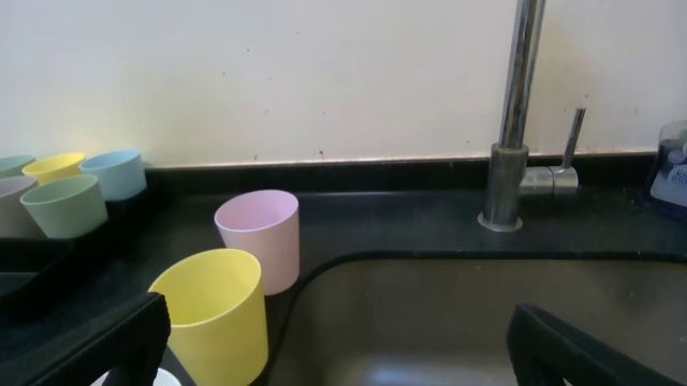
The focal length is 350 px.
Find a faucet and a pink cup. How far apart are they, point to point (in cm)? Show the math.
Faucet: pixel (516, 180), depth ≈ 37.0 cm
Pink cup: pixel (256, 218), depth ≈ 34.8 cm
Offset in the image plane ≈ 27.2 cm
Depth offset = 37.0 − 34.8 = 2.2 cm
Total distance = √(offset in the image plane² + depth offset²) = √(27.2² + 2.2²) = 27.3 cm
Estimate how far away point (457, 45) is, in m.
0.413
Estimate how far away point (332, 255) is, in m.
0.380
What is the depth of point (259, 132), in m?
0.492
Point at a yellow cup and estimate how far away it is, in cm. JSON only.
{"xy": [58, 166], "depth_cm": 50.1}
